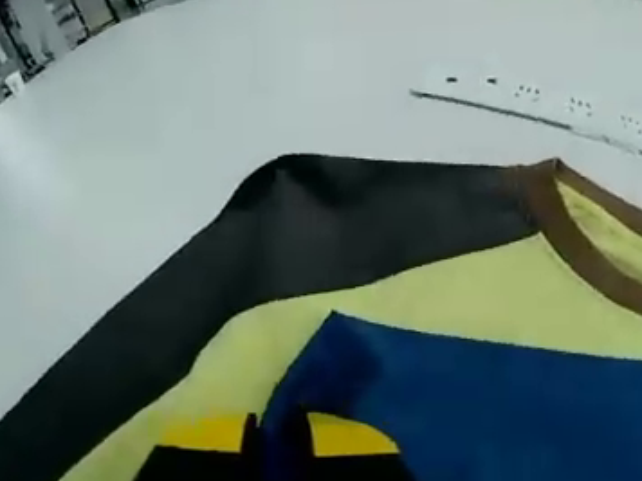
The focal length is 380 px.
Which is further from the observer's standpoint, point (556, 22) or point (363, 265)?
point (556, 22)

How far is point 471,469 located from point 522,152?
176 mm

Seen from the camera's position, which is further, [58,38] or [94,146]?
[58,38]

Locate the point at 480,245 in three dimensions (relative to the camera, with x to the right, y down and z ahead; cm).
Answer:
(7.2, 0.3, 16.1)

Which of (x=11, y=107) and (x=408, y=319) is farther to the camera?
(x=11, y=107)

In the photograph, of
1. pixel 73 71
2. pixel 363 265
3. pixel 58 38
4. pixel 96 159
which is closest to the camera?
pixel 363 265

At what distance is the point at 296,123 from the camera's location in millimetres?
269

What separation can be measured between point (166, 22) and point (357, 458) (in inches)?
39.62

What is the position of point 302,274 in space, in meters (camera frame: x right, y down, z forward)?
(-0.008, 0.015, 0.169)

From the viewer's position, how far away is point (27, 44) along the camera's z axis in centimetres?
374.9

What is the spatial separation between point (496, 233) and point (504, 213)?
14mm

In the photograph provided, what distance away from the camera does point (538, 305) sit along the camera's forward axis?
0.437 feet

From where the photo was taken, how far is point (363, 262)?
167 millimetres

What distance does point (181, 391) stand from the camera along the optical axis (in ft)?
0.43

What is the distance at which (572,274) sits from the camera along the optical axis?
0.453 feet

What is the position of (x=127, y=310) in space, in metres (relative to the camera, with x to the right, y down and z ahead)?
(-0.103, 0.039, 0.182)

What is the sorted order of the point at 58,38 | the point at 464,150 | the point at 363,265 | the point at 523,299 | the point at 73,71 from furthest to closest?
the point at 58,38, the point at 73,71, the point at 464,150, the point at 363,265, the point at 523,299

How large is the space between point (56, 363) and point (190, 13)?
2.912ft

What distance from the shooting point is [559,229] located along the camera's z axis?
0.15 metres

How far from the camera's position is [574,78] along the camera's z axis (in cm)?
24.6

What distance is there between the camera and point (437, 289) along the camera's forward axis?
0.15 m

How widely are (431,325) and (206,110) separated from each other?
0.28 meters

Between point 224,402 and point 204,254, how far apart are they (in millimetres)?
91
